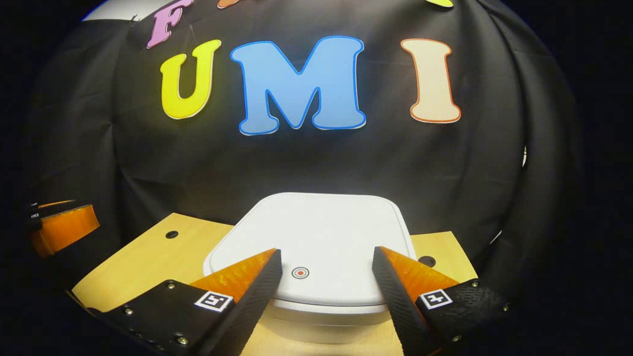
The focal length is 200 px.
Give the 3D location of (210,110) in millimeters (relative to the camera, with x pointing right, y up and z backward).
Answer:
(-323, 223, -488)

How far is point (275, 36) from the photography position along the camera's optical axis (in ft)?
1.27

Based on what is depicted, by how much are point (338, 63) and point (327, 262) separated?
0.48 m

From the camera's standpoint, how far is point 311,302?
118 mm

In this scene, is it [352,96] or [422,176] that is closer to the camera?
[352,96]

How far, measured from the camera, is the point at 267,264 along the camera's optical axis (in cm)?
12.5

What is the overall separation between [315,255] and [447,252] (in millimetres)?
537

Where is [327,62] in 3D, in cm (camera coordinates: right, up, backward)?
(2.3, 32.7, -40.5)

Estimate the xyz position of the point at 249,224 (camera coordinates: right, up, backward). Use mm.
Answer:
(-84, -65, -226)

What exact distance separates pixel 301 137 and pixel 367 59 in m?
0.29

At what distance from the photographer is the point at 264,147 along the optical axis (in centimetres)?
51.6

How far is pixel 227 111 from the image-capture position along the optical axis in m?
0.48

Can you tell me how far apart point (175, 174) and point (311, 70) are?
61.5cm

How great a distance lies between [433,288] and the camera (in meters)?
0.08

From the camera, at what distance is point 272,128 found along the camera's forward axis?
0.49m

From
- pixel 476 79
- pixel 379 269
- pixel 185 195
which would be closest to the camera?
pixel 379 269

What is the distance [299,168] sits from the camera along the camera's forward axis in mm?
529

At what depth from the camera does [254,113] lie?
0.48 m

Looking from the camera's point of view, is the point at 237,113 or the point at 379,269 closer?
the point at 379,269

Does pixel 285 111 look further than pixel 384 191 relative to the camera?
No

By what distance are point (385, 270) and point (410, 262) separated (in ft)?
0.06

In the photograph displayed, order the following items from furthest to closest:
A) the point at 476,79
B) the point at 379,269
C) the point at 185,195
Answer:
1. the point at 185,195
2. the point at 476,79
3. the point at 379,269

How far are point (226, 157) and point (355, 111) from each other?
396mm
